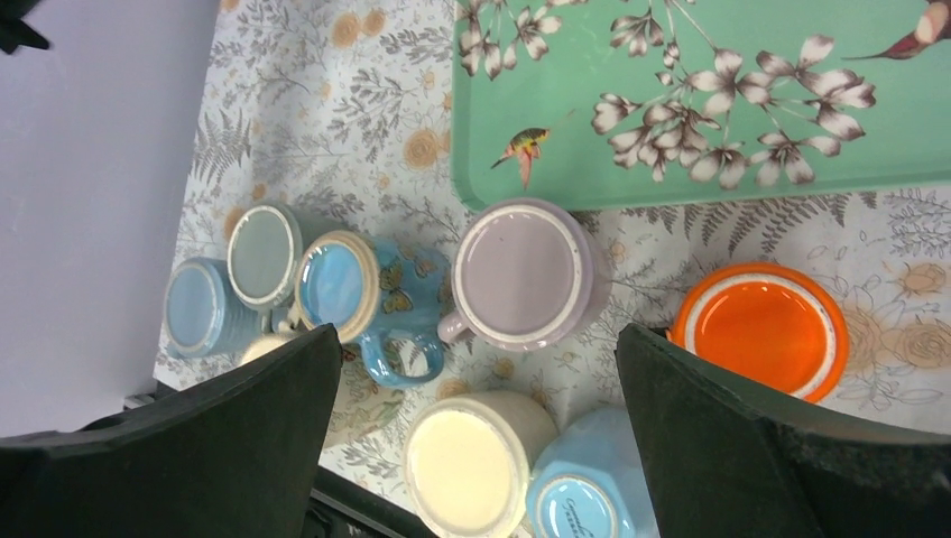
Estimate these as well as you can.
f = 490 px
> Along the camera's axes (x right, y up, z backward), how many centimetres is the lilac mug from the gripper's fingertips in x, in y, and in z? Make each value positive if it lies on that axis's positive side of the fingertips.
3.3, 1.5, -16.9
